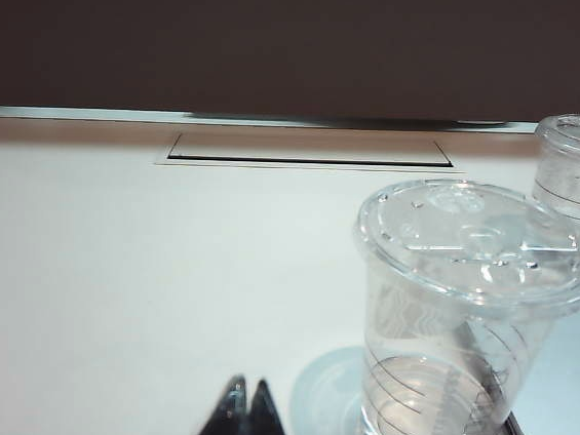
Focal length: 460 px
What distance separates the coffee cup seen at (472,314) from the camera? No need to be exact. 6 inches.
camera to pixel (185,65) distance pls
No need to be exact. 26 inches.
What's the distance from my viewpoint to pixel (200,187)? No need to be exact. 21 inches.
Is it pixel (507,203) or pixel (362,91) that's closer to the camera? Pixel (507,203).
